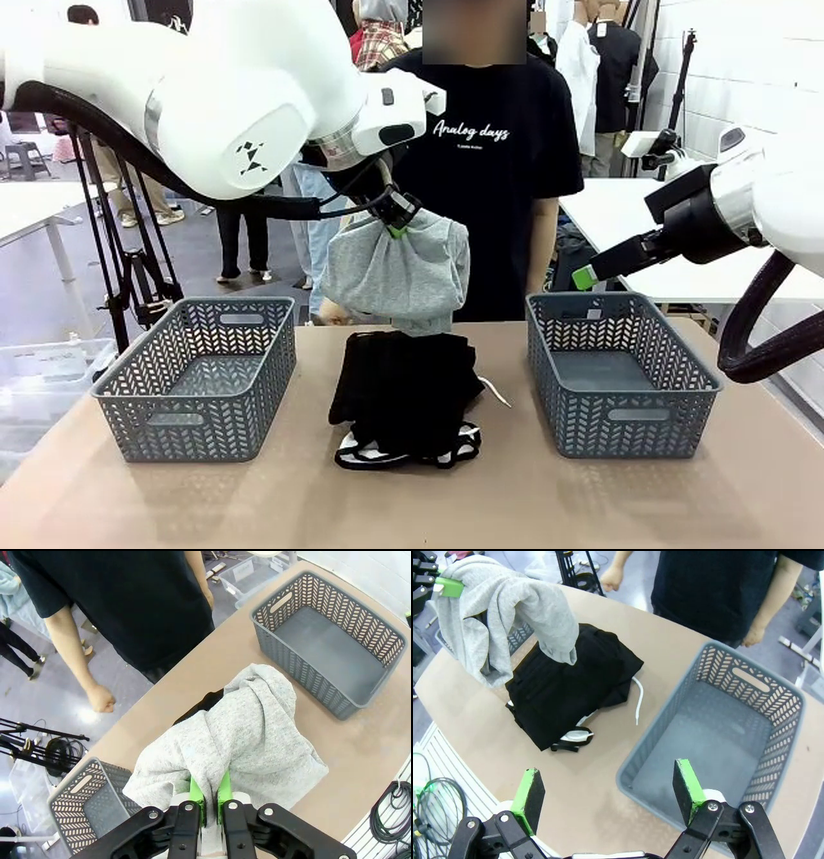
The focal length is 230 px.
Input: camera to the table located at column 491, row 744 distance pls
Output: 488 mm
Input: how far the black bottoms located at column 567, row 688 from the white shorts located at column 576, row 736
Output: 92 mm
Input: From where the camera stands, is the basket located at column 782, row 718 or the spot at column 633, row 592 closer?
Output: the basket located at column 782, row 718
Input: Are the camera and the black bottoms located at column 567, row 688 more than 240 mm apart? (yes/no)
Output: yes
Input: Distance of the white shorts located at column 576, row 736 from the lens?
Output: 440 mm
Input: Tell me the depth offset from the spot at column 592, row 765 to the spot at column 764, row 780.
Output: -117 mm
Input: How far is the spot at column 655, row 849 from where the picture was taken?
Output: 370 mm
